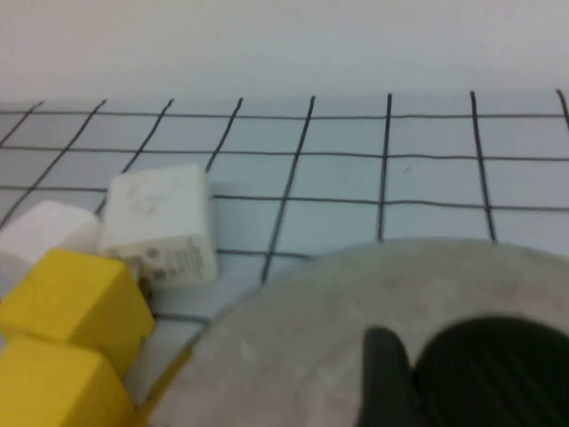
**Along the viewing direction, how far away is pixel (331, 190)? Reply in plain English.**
Pixel (331, 190) lies at roughly 277 millimeters from the camera.

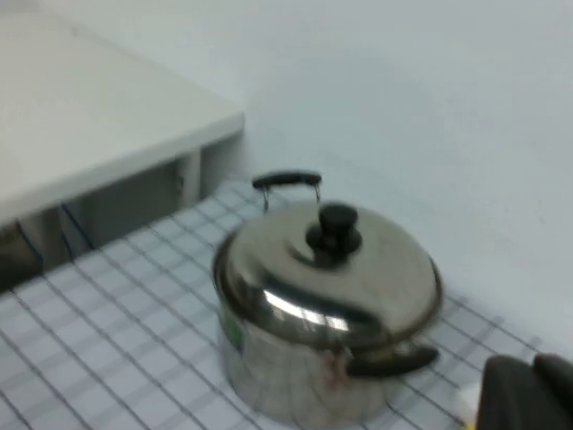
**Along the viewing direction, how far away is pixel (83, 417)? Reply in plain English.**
Pixel (83, 417) lies at roughly 597 millimeters from the camera.

